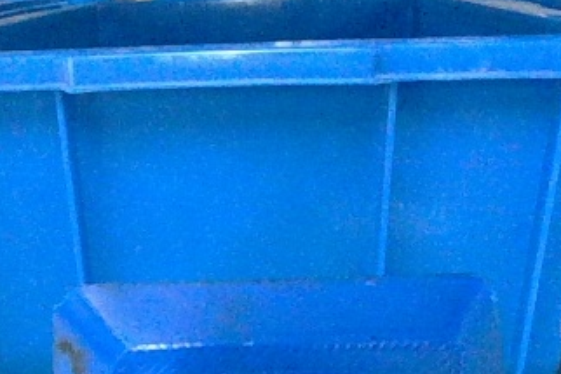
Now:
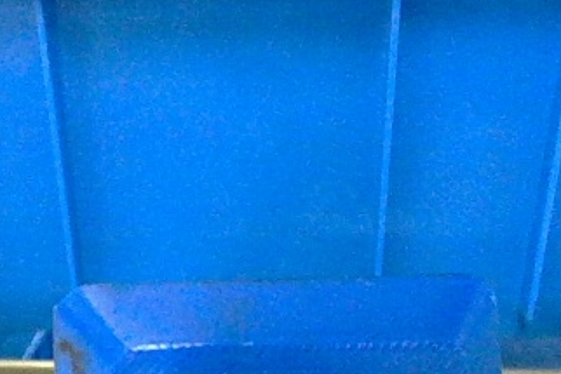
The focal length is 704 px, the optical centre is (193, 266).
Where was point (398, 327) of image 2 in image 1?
on the gripper
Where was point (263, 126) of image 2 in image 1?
[269, 208]
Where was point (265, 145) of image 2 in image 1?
[270, 225]
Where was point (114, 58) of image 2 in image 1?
[128, 147]
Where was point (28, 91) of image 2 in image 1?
[48, 175]
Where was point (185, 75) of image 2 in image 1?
[195, 163]
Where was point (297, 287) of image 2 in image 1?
on the gripper
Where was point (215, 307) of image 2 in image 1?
on the gripper
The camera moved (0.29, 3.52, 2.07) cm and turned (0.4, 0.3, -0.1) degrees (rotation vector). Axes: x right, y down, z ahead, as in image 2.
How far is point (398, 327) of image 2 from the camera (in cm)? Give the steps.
In image 1: it moves with the camera, so can't triangulate
Depth ≈ 6.9 cm
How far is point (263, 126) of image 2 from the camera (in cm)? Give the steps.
In image 1: (269, 208)
Lens distortion: small
Without the rotation = (269, 208) rotated by (-0.4, -0.3, 0.1) degrees = (265, 213)
Parallax in y = 213 − 126 = 87 px
Pixels from centre = 213 − 266 = -53 px
Depth = (focal length × move down − pixels from centre × move ahead) / parallax = (704 × 3.52 − (-53) × 2.07) / 87 = (2478.08 − (-109.71)) / 87 = 2587.79 / 87 = 29.7 cm
